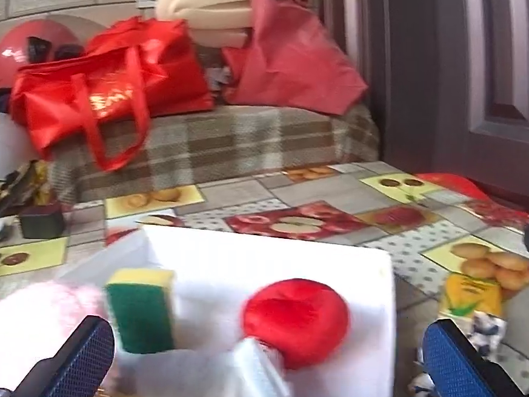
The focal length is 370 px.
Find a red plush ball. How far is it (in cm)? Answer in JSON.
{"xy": [297, 321], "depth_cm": 21.5}
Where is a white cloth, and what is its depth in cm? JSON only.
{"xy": [212, 382], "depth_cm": 18.5}
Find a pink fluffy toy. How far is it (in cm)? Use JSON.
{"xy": [31, 339], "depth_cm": 11.8}
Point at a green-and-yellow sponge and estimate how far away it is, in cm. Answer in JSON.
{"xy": [140, 312], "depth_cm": 23.1}
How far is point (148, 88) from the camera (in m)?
0.648
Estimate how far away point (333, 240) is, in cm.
43.3
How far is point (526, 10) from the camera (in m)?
0.575
